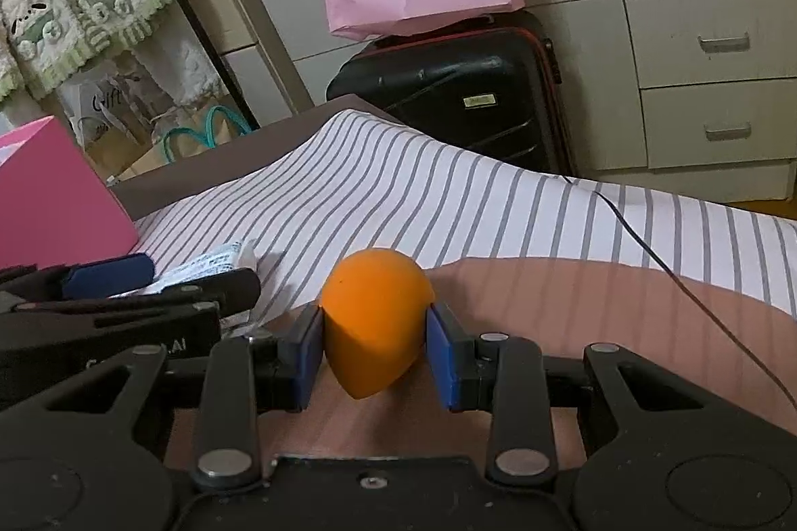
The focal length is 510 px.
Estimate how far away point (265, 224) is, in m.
0.283
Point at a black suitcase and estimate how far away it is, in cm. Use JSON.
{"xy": [475, 84], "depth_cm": 69.3}
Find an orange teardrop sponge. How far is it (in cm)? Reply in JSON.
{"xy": [378, 294], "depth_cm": 13.7}
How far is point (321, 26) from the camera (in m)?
0.981
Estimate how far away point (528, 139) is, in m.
0.721
